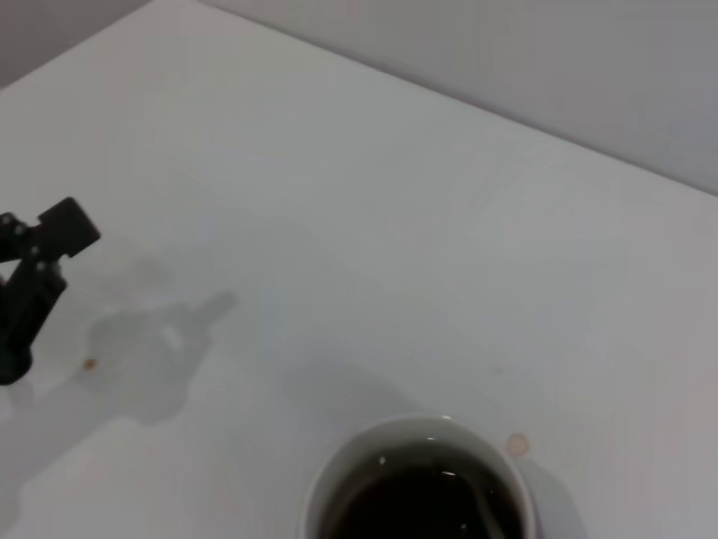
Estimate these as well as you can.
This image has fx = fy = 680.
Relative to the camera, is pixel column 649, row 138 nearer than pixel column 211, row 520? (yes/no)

No

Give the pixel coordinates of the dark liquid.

column 424, row 502

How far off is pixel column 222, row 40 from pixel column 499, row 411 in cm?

43.4 centimetres

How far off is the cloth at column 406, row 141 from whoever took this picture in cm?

This photo doesn't show any cloth.

